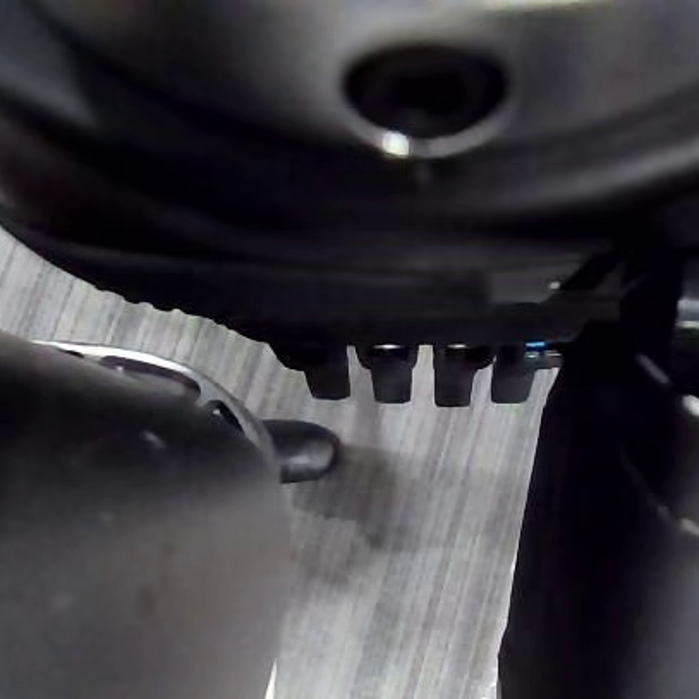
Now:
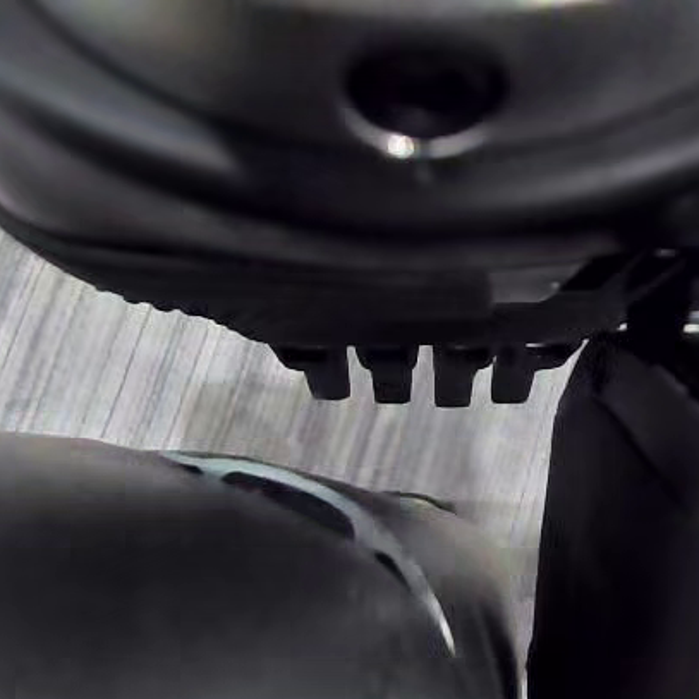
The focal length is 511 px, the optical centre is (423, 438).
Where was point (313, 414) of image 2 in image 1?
[206, 343]
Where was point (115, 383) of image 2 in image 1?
out of view
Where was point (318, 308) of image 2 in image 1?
on the gripper
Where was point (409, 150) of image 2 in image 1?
moved
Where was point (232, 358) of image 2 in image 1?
hidden
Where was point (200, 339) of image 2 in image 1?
hidden
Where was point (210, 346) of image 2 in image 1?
hidden
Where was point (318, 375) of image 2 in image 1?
on the gripper
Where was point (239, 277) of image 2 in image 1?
on the gripper
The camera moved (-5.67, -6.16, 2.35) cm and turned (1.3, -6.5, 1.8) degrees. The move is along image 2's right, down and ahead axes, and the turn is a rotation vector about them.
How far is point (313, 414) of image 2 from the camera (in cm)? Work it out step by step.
Same point in image 1: (206, 343)
Lens distortion: small
Without the rotation = (206, 343) rotated by (-1.3, 6.5, -1.8) degrees = (270, 364)
Shift in y = 364 − 414 = -50 px
Pixels from centre = 364 − 438 = -74 px
Depth = (focal length × move down − pixels from centre × move ahead) / shift = (511 × (-6.16) − (-74) × 2.35) / (-50) = (-3147.76 − (-173.9)) / (-50) = -2973.86 / (-50) = 59.5 cm
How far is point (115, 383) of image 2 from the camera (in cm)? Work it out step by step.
Same point in image 1: out of view, so can't triangulate
Depth by eye ≈ 58.3 cm
